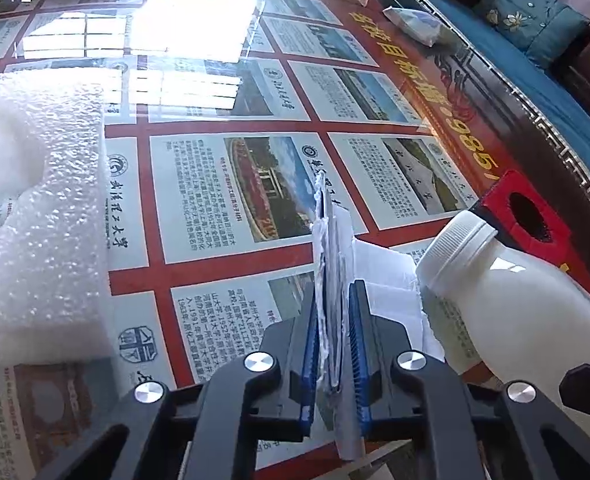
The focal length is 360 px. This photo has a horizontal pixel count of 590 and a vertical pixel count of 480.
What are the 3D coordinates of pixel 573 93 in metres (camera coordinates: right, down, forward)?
(1.098, -0.561, 1.008)

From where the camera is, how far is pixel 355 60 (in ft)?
0.939

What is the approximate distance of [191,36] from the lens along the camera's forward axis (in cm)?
23.1

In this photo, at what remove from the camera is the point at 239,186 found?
16.8cm

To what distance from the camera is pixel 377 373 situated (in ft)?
0.253

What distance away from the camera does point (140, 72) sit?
0.627 feet

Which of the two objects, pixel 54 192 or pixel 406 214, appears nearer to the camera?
pixel 54 192

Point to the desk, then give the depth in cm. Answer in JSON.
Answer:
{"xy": [228, 9], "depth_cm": 27.6}

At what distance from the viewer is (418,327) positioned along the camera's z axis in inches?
5.10

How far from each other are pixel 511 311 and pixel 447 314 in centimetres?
4.9

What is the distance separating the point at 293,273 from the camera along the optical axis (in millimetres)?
152

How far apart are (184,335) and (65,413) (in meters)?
0.055

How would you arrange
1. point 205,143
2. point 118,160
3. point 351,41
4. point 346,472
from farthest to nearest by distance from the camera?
1. point 351,41
2. point 205,143
3. point 118,160
4. point 346,472

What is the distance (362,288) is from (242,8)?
0.296 metres

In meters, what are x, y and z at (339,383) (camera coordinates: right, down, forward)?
(0.013, 0.046, 0.107)

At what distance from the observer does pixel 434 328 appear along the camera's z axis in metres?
0.156

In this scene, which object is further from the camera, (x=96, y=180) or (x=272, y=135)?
(x=272, y=135)

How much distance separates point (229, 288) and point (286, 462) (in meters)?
0.069
